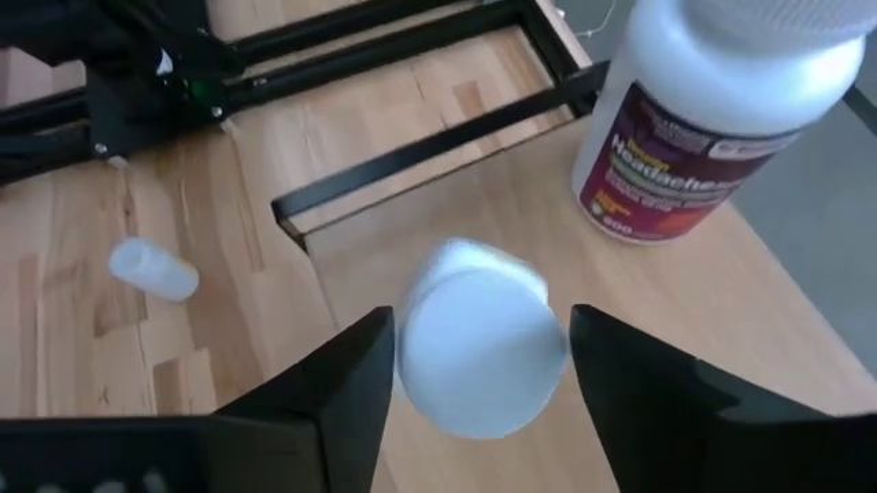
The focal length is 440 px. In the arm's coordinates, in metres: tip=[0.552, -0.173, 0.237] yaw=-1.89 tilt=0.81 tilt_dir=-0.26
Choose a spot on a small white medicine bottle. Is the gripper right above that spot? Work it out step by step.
Small white medicine bottle: pixel (478, 352)
Going straight down, the gripper lands at: (488, 320)
Offset right in the image ≈ -0.003 m
Offset up in the image ≈ -0.009 m
Image right, in the arm's axes = (cos(yaw), sin(yaw)) = (cos(-1.89), sin(-1.89)) = (-0.314, -0.949)
Image up, in the arm's axes = (-sin(yaw), cos(yaw)) = (0.949, -0.314)
Move = offset right * image right + offset up * image up = -0.003 * (-0.314, -0.949) + (-0.009) * (0.949, -0.314) = (-0.008, 0.006) m
Goal = tip + move = (0.552, -0.173) + (-0.008, 0.006) = (0.544, -0.167) m
Distance to move = sqrt((-0.008)^2 + 0.006^2) = 0.010 m
Lined up (within 0.02 m)? 0.010 < 0.02, so yes
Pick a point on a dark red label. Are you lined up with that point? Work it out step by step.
Dark red label: pixel (672, 165)
Going straight down, the gripper lands at: (488, 320)
Offset right in the image ≈ 0.060 m
Offset up in the image ≈ 0.052 m
Image right, in the arm's axes = (cos(yaw), sin(yaw)) = (cos(-1.89), sin(-1.89)) = (-0.314, -0.949)
Image up, in the arm's axes = (-sin(yaw), cos(yaw)) = (0.949, -0.314)
Move = offset right * image right + offset up * image up = 0.060 * (-0.314, -0.949) + 0.052 * (0.949, -0.314) = (0.031, -0.073) m
Goal = tip + move = (0.552, -0.173) + (0.031, -0.073) = (0.583, -0.246) m
Distance to move = sqrt(0.031^2 + (-0.073)^2) = 0.079 m
Lined up (within 0.02 m)? 0.079 >= 0.02, so no
